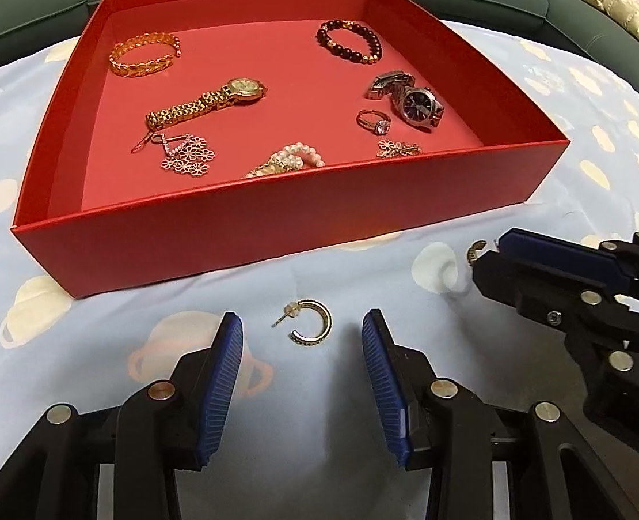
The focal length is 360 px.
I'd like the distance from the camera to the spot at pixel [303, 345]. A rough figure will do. 5 inches
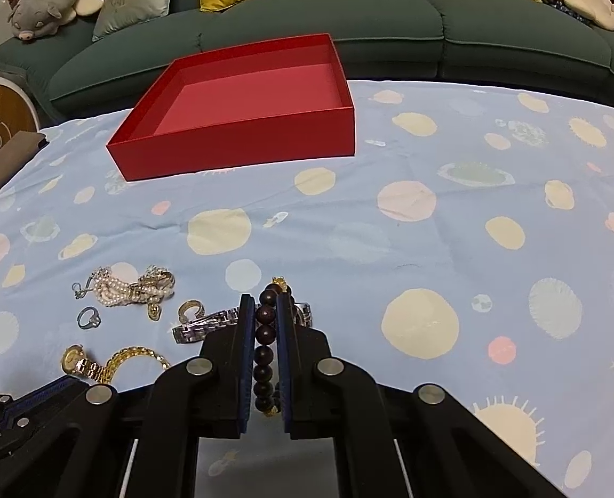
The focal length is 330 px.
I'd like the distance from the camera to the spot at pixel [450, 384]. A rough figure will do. 6 inches
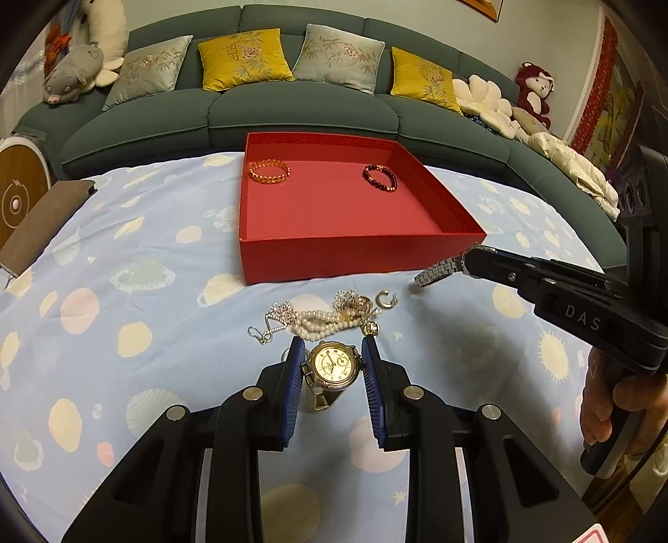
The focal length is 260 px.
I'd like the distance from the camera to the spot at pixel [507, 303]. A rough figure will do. 10 inches
